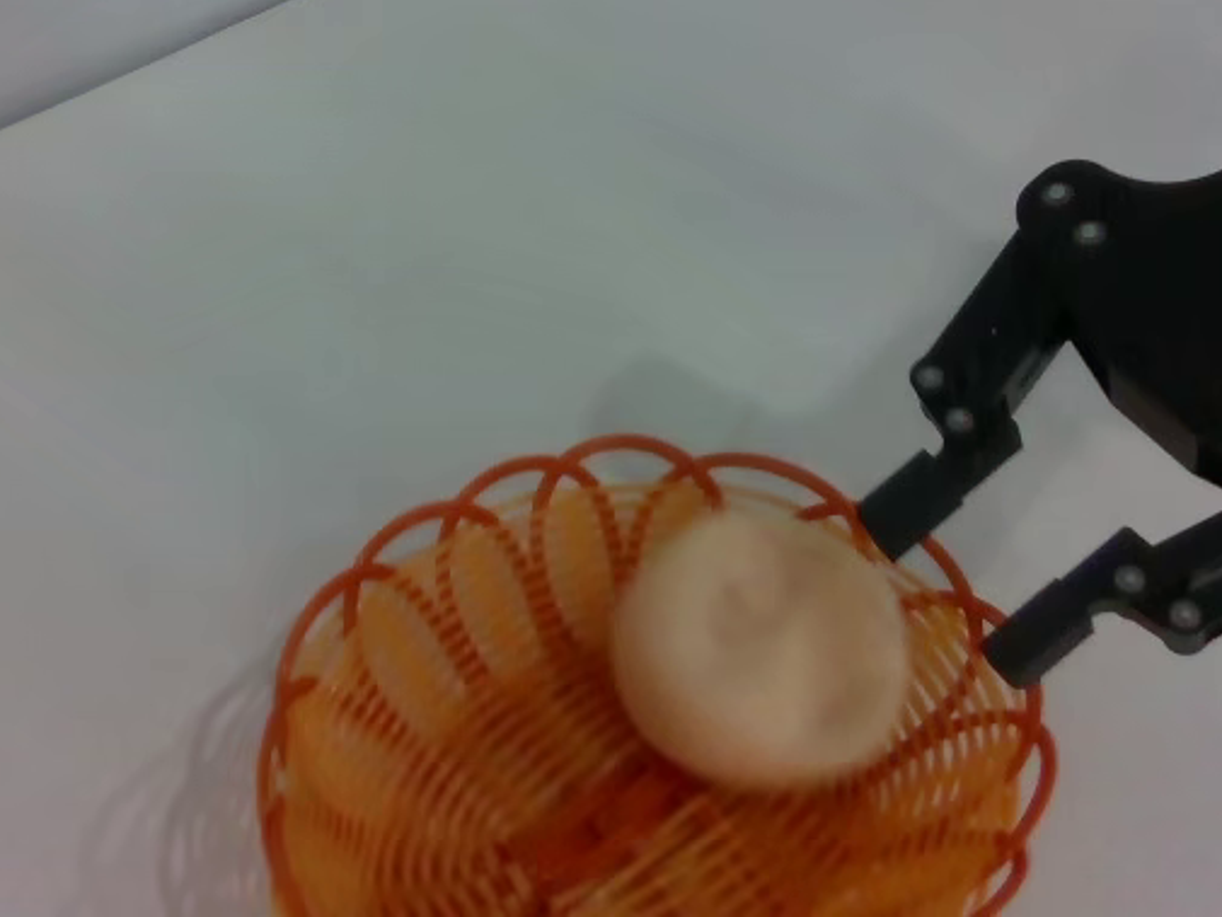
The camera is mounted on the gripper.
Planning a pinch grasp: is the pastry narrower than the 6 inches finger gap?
Yes

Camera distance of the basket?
~12.7 inches

